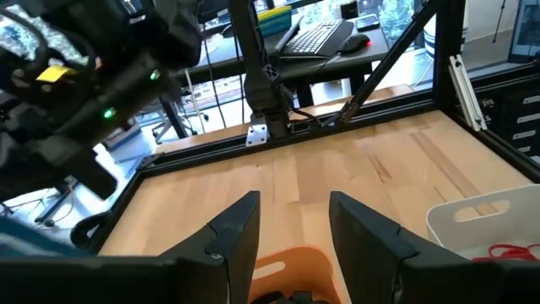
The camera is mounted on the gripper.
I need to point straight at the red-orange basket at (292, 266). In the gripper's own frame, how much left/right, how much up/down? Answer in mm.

11 millimetres right, then 163 millimetres down.

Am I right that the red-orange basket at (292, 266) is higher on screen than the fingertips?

No.

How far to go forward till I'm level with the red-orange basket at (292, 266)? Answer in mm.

144 millimetres.

